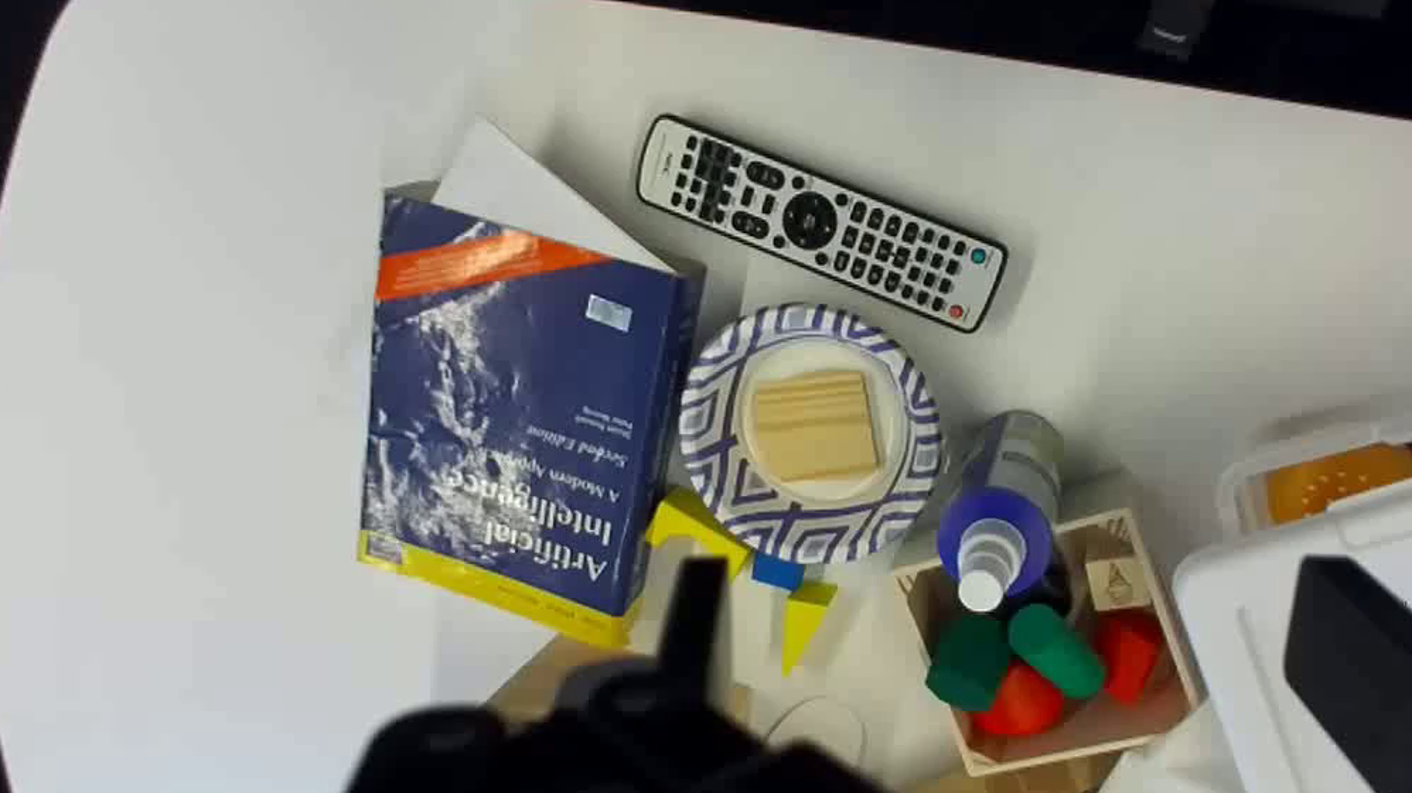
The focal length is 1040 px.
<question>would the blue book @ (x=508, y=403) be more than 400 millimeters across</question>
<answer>no</answer>
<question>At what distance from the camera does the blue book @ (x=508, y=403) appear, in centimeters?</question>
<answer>about 60.5 centimeters</answer>
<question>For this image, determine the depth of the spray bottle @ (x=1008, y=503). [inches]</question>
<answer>about 18.0 inches</answer>
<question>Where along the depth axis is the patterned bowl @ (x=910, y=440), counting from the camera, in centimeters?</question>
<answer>about 56.8 centimeters</answer>
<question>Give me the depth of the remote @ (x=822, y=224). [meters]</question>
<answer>about 0.559 meters</answer>
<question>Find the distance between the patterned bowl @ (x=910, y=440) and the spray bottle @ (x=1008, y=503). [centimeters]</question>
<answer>about 11.9 centimeters</answer>
